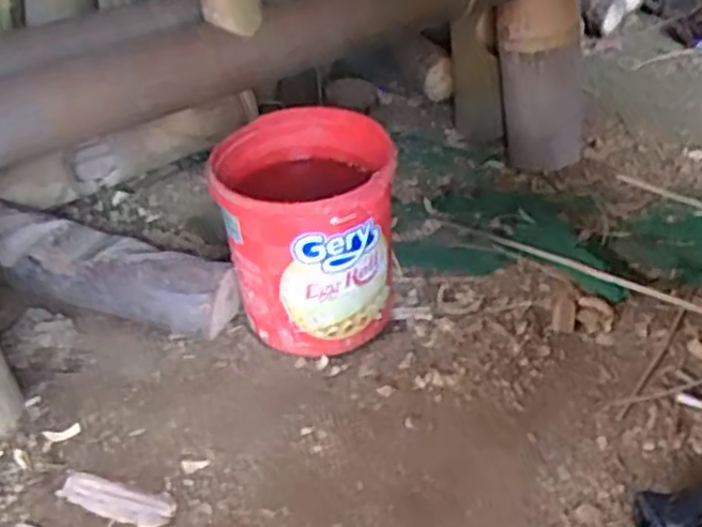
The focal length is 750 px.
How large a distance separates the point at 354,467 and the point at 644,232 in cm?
38.0

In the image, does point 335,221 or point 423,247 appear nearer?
point 335,221

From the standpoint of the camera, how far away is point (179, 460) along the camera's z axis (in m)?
0.547

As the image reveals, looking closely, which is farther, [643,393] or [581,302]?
[581,302]

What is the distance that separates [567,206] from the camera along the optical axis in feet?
2.509

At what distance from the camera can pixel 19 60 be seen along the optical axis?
533 mm

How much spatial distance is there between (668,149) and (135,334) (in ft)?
2.054

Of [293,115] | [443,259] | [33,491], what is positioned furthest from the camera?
[443,259]

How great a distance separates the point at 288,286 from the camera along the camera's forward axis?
57.1 centimetres

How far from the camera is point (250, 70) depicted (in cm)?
58.7

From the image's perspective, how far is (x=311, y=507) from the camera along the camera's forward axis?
0.512 meters

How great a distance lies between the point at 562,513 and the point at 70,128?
1.420 ft

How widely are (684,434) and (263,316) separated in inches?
12.98

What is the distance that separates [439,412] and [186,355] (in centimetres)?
21.2

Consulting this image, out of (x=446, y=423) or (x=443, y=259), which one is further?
(x=443, y=259)

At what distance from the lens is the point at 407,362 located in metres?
0.618

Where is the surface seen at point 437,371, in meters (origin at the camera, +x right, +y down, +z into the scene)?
(0.070, 0.087, 0.609)

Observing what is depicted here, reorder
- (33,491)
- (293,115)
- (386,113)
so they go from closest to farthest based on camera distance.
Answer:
(33,491)
(293,115)
(386,113)

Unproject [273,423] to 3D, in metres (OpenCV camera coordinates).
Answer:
(-0.059, 0.122, 0.571)

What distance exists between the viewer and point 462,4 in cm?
68.9

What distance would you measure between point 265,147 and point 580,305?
0.999 ft

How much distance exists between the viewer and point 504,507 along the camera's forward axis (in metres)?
0.506

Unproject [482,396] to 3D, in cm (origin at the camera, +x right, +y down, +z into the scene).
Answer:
(10.2, 10.4, 58.4)
